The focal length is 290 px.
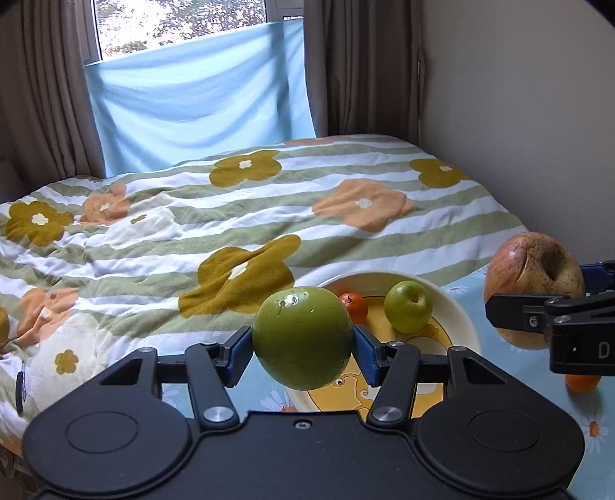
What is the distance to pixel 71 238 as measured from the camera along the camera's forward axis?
2.456ft

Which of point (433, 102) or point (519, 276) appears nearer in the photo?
point (519, 276)

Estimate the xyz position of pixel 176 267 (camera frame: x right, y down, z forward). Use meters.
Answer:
(-0.312, 0.002, 0.660)

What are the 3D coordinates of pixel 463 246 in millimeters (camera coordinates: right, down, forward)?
(393, -51, 621)

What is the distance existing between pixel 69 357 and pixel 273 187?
29.42 inches

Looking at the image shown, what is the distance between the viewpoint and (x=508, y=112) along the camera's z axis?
2.297 ft

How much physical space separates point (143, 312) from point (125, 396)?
57.8 centimetres

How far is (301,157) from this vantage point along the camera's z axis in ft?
3.266

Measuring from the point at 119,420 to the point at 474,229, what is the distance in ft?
2.589

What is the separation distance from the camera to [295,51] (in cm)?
110.1

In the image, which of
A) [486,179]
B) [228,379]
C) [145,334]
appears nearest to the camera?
[228,379]

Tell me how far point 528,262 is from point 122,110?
1.569 metres

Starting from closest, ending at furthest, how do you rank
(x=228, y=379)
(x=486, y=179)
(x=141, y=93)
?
(x=228, y=379)
(x=486, y=179)
(x=141, y=93)

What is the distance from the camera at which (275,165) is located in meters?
0.954

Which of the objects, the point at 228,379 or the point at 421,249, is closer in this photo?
the point at 228,379

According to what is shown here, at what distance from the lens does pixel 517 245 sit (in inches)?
4.93

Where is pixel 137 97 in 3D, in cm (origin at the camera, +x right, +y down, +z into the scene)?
(-80.0, -82.0, 103.0)

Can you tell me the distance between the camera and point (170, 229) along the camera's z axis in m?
0.767

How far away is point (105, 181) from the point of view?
102.6 cm

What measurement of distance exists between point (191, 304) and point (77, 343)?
0.305 m

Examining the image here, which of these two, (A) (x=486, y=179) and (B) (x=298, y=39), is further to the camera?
(B) (x=298, y=39)

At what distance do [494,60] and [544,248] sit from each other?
1053mm

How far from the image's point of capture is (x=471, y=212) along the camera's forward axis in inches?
27.53
